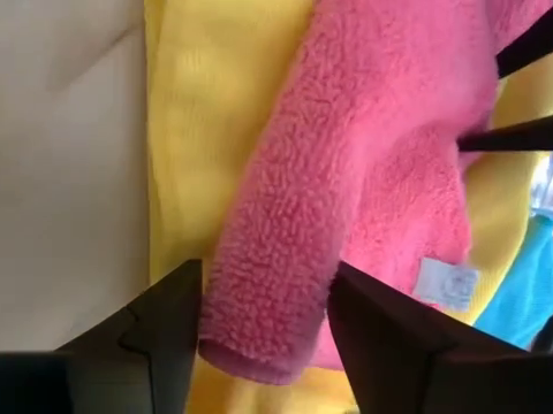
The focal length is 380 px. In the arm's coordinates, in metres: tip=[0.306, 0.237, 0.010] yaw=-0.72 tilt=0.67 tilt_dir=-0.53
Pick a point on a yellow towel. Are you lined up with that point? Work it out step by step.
Yellow towel: at (547, 90)
Spot straight below the gripper: (269, 274)
Gap right in the picture ≈ 0.185 m
Gap up in the picture ≈ 0.059 m
Picture right, in the arm's axes = (cos(yaw), sin(yaw)) = (cos(-0.72), sin(-0.72)) = (0.752, -0.659)
Picture up, in the arm's axes = (-sin(yaw), cos(yaw)) = (0.659, 0.752)
Move = gap right × picture right + gap up × picture up = 0.185 × (0.752, -0.659) + 0.059 × (0.659, 0.752) = (0.178, -0.078) m
Target = tip + move = (0.306, 0.237) + (0.178, -0.078) = (0.484, 0.159) m
Length of the move = √(0.178² + (-0.078)²) = 0.194 m
Lined up (within 0.02 m)? 0.194 ≥ 0.02, so no
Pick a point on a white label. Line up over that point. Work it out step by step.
White label: at (447, 281)
Spot straight below the gripper: (269, 274)
Gap right in the picture ≈ 0.097 m
Gap up in the picture ≈ -0.025 m
Picture right, in the arm's axes = (cos(yaw), sin(yaw)) = (cos(-0.72), sin(-0.72)) = (0.752, -0.659)
Picture up, in the arm's axes = (-sin(yaw), cos(yaw)) = (0.659, 0.752)
Move = gap right × picture right + gap up × picture up = 0.097 × (0.752, -0.659) + (-0.025) × (0.659, 0.752) = (0.056, -0.083) m
Target = tip + move = (0.306, 0.237) + (0.056, -0.083) = (0.362, 0.154) m
Length of the move = √(0.056² + (-0.083)²) = 0.100 m
Already lined up (within 0.02 m)? 0.100 ≥ 0.02, so no
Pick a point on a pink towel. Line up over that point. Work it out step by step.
Pink towel: at (349, 197)
Spot straight below the gripper: (269, 274)
Gap right in the picture ≈ 0.019 m
Gap up in the picture ≈ 0.022 m
Picture right, in the arm's axes = (cos(yaw), sin(yaw)) = (cos(-0.72), sin(-0.72)) = (0.752, -0.659)
Picture up, in the arm's axes = (-sin(yaw), cos(yaw)) = (0.659, 0.752)
Move = gap right × picture right + gap up × picture up = 0.019 × (0.752, -0.659) + 0.022 × (0.659, 0.752) = (0.029, 0.004) m
Target = tip + move = (0.306, 0.237) + (0.029, 0.004) = (0.335, 0.241) m
Length of the move = √(0.029² + 0.004²) = 0.029 m
Already lined up (within 0.02 m)? 0.029 ≥ 0.02, so no
